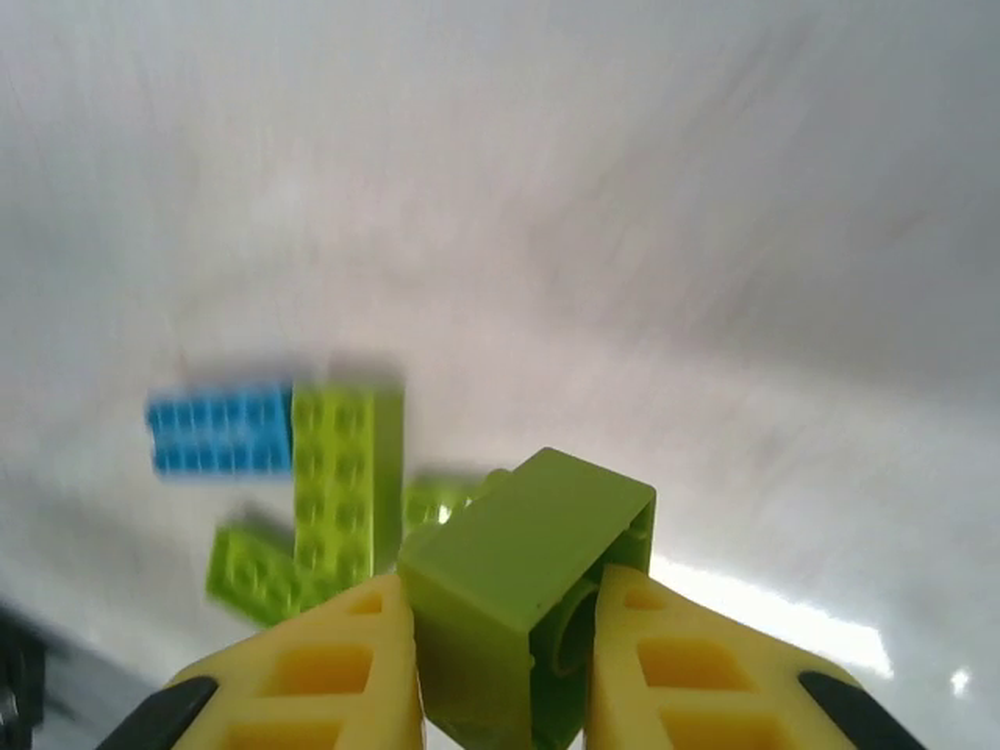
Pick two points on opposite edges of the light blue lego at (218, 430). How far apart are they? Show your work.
True span ≈ 3.2 cm
Opposite edges: (218, 388), (218, 475)
Span in the image = 475 - 388 = 87 px
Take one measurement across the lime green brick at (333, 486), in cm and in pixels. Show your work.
True span ≈ 3.5 cm
Opposite edges: (296, 486), (400, 486)
Span in the image = 400 - 296 = 104 px
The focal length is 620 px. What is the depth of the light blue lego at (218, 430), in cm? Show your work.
Distance from the camera = focal length × true span / span in the image = 620 × 3.2 / 87 = 22.8 cm
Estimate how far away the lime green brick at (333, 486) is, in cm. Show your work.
Distance from the camera = focal length × true span / span in the image = 620 × 3.5 / 104 = 20.9 cm
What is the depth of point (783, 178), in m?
0.16
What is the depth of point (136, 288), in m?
0.25
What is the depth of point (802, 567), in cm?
16.8
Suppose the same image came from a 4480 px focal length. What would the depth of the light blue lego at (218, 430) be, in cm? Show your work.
Distance from the camera = focal length × true span / span in the image = 4480 × 3.2 / 87 = 164.8 cm
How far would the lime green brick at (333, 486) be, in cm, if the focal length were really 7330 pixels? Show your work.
Distance from the camera = focal length × true span / span in the image = 7330 × 3.5 / 104 = 246.7 cm
